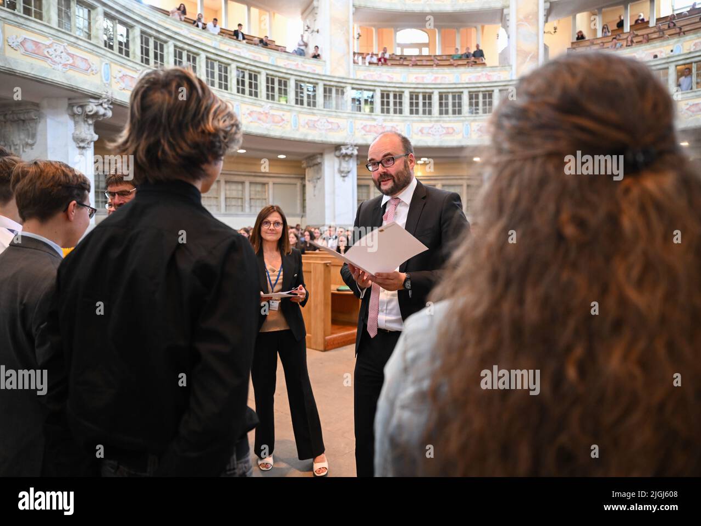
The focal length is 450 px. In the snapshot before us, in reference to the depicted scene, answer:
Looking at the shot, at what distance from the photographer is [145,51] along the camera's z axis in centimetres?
1296

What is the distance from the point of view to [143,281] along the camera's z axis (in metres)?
1.19

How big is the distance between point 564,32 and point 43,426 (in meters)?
28.0

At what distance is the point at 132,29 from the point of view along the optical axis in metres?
12.4

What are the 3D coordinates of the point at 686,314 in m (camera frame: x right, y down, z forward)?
(0.48, 0.07, 0.65)

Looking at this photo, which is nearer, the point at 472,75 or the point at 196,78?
the point at 196,78

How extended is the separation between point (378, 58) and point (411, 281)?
19.3 m

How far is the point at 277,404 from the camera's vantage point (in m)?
4.61

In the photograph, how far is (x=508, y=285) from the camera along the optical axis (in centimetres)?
71

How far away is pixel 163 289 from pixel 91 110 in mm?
11697

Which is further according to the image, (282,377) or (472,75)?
(472,75)

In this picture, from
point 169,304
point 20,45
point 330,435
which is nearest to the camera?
point 169,304

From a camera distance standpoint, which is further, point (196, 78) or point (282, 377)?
point (282, 377)

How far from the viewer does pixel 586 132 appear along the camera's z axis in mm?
693

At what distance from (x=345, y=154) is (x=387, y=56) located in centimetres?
573

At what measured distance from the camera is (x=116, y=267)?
1.23 meters

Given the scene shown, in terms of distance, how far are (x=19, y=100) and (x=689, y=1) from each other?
26051 millimetres

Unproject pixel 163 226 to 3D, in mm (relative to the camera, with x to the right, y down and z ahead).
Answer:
(-504, -99, 1222)

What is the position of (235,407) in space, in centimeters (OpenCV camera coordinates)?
(-30, 38, 119)

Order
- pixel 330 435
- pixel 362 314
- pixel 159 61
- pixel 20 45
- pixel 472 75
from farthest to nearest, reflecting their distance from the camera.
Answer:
pixel 472 75, pixel 159 61, pixel 20 45, pixel 330 435, pixel 362 314

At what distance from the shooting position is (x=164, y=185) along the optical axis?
128cm

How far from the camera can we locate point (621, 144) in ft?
2.26

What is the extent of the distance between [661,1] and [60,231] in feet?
89.0
